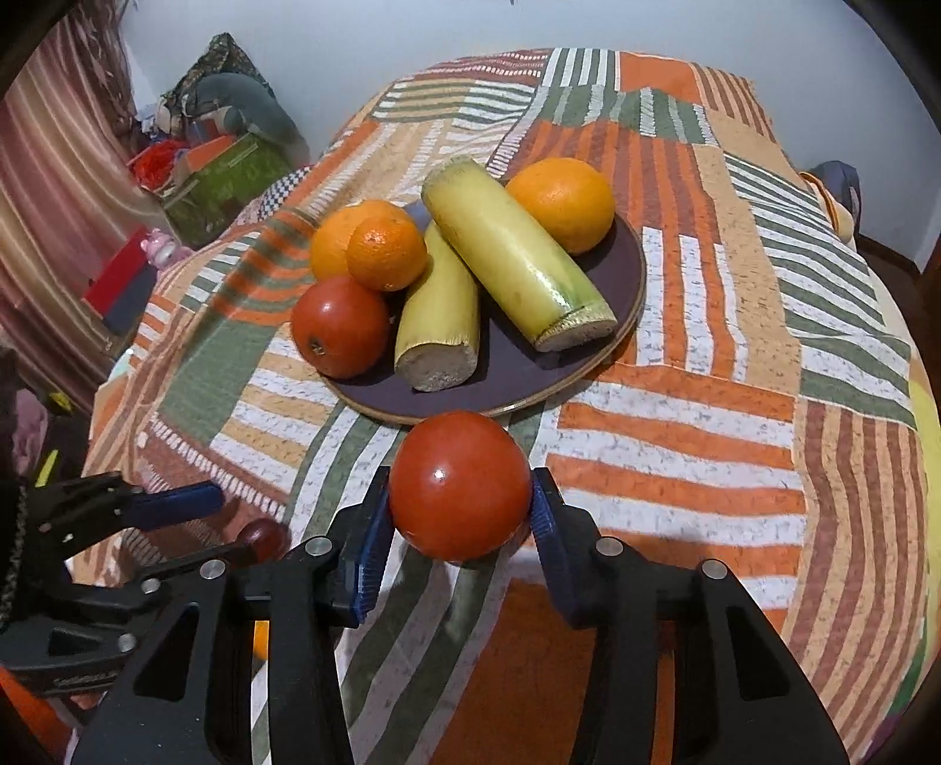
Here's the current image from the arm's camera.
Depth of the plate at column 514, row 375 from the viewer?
It's 15.4 centimeters away.
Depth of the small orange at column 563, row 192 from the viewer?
It's 15.8 centimeters away.
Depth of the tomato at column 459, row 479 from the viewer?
It's 9.6 centimeters away.
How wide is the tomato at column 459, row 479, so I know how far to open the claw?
About 4.3 centimeters across.
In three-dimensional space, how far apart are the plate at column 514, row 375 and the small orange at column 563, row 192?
About 9.7 centimeters apart.
